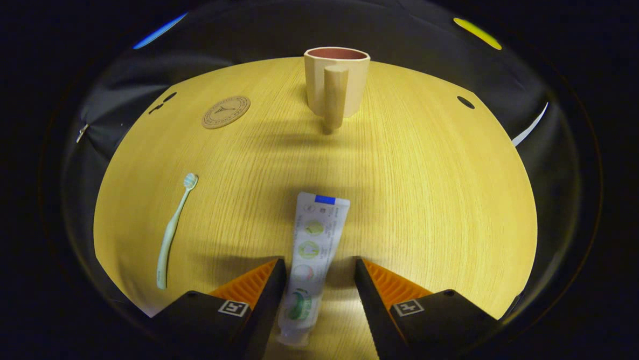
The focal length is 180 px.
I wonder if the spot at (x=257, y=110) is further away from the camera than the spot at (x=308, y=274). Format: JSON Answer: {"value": true}
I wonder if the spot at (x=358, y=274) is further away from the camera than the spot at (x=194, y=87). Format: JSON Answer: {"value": false}
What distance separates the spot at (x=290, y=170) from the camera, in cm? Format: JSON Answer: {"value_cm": 18.5}
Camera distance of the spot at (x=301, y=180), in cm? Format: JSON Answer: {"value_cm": 17.8}
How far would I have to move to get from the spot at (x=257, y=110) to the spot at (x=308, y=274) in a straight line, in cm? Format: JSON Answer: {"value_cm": 25.6}
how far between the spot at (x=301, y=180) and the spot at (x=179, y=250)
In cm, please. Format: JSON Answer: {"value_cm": 17.9}
